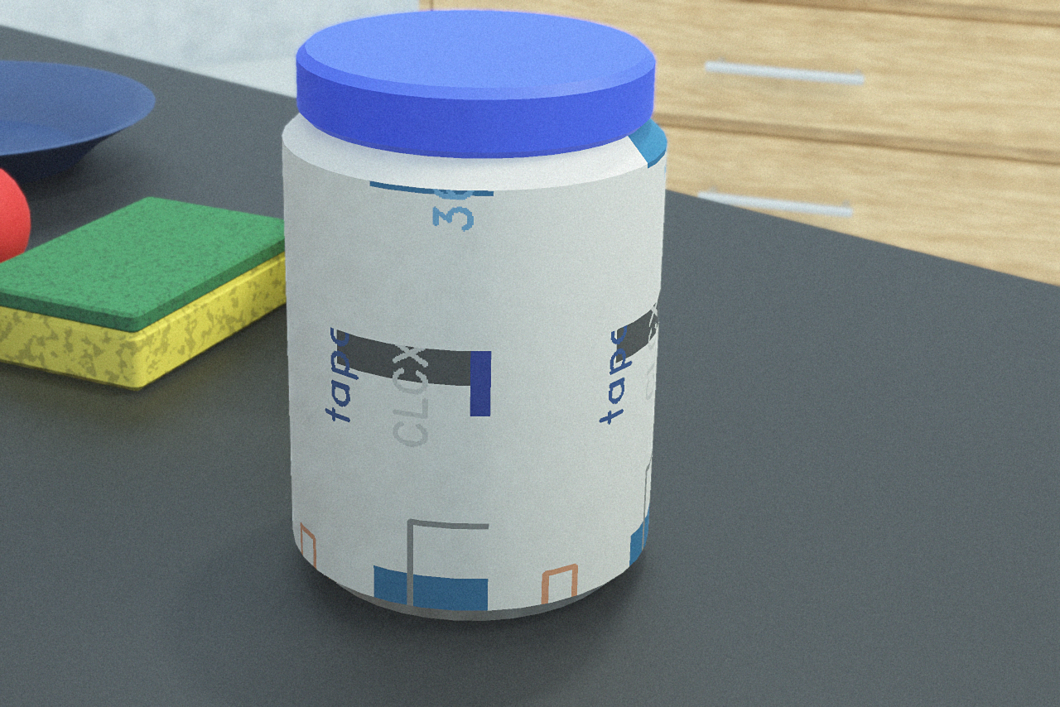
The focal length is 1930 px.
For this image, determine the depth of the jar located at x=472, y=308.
15.8 inches
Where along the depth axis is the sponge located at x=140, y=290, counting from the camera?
22.1 inches
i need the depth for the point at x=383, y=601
17.1 inches
